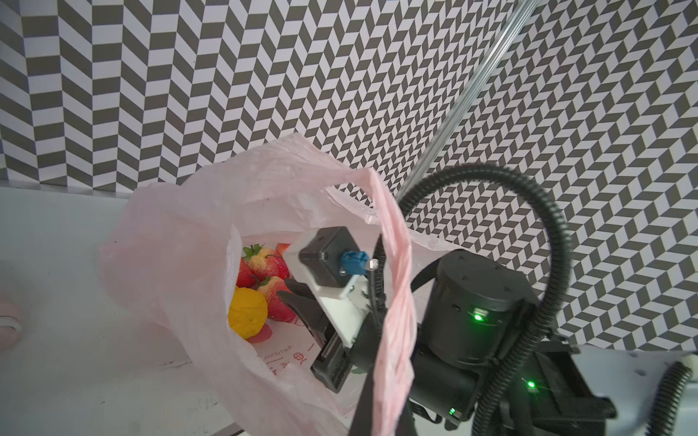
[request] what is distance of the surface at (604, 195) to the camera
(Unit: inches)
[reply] 20.8 inches
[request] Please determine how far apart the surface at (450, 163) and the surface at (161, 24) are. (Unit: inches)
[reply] 26.7 inches
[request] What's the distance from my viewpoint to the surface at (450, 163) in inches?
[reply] 29.7 inches
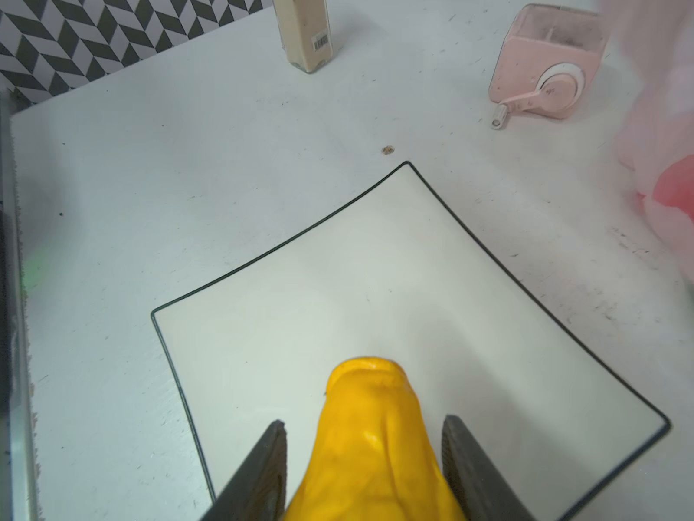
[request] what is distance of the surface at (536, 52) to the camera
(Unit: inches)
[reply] 9.2 inches
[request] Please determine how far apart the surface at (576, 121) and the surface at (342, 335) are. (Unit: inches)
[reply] 10.9 inches
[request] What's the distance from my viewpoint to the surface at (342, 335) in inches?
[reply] 7.6 inches
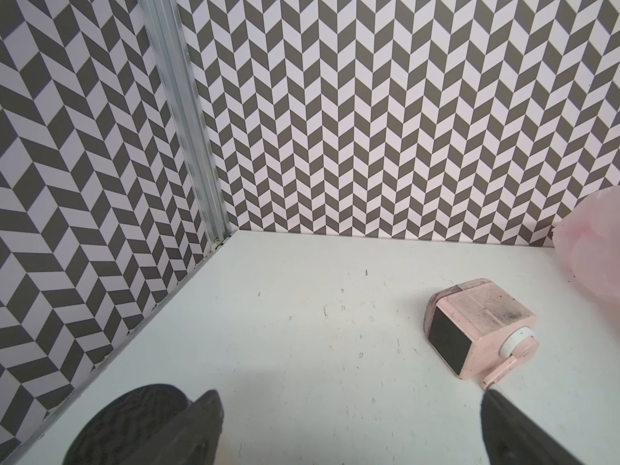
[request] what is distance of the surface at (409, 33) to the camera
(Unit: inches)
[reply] 13.5 inches
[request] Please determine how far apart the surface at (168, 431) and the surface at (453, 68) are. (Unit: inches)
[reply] 17.4 inches
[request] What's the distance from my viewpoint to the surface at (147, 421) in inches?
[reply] 4.6 inches
